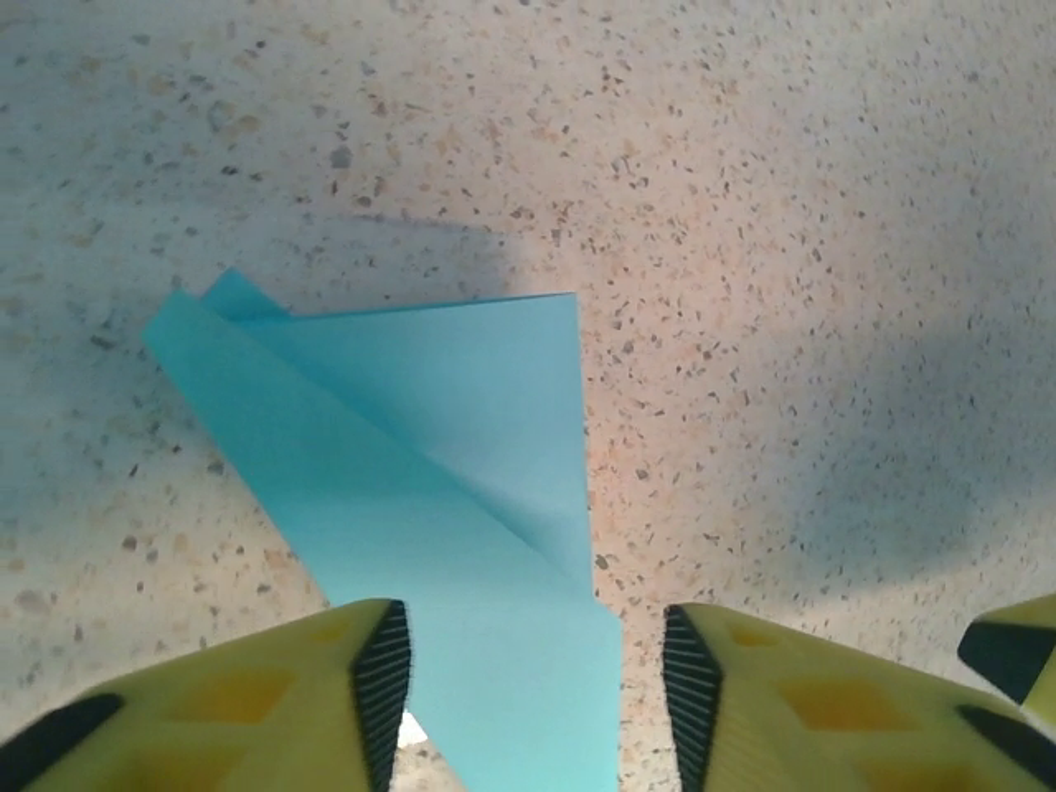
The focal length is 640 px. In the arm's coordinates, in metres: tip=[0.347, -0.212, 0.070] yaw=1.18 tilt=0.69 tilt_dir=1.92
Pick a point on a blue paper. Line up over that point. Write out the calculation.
Blue paper: at (405, 441)
Going straight down, the gripper lands at: (413, 550)
Gap right in the picture ≈ -0.002 m
Gap up in the picture ≈ 0.024 m
Picture right, in the arm's axes = (cos(yaw), sin(yaw)) = (cos(1.18), sin(1.18)) = (0.381, 0.925)
Picture up, in the arm's axes = (-sin(yaw), cos(yaw)) = (-0.925, 0.381)
Move = gap right × picture right + gap up × picture up = -0.002 × (0.381, 0.925) + 0.024 × (-0.925, 0.381) = (-0.023, 0.007) m
Goal = tip + move = (0.347, -0.212) + (-0.023, 0.007) = (0.324, -0.205) m
Distance to move = √((-0.023)² + 0.007²) = 0.024 m
Lined up to begin with (within 0.02 m)? 0.024 ≥ 0.02, so no
